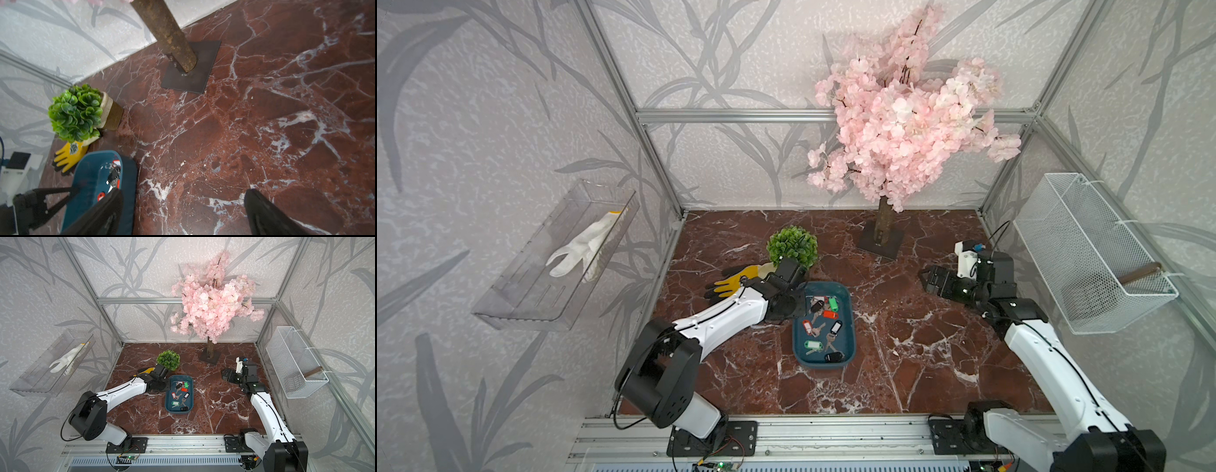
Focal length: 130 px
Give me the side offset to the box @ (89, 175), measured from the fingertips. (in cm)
26.6cm left
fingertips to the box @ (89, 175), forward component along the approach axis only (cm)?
19.9cm
